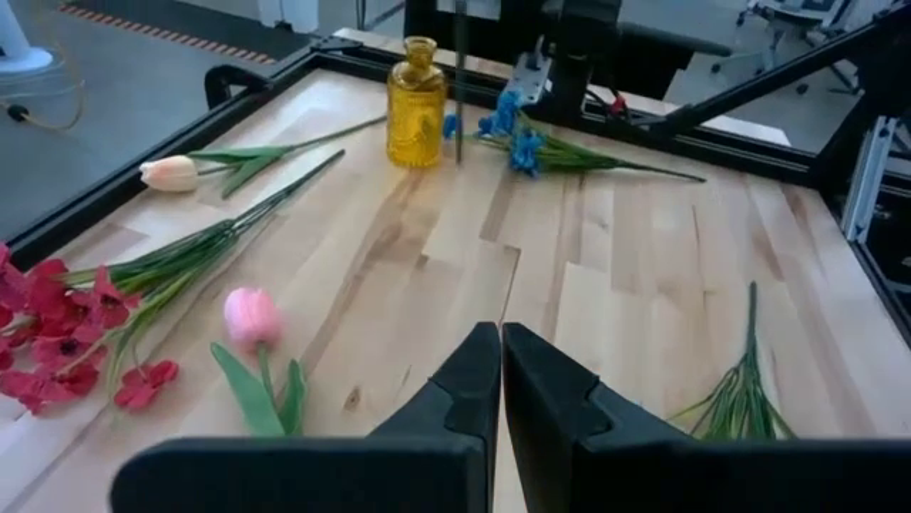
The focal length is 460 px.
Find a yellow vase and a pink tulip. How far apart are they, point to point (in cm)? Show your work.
Yellow vase: pixel (414, 121), depth ≈ 48.8 cm
Pink tulip: pixel (255, 317), depth ≈ 31.4 cm
Gap in the image plane ≈ 20.7 cm
Depth gap = 48.8 − 31.4 = 17.4 cm
Distance = √(gap in the image plane² + depth gap²) = √(20.7² + 17.4²) = 27.0 cm
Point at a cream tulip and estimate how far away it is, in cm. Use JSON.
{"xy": [170, 173], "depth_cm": 41.8}
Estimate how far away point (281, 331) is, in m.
0.337
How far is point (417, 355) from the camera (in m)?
0.342
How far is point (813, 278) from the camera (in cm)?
47.0
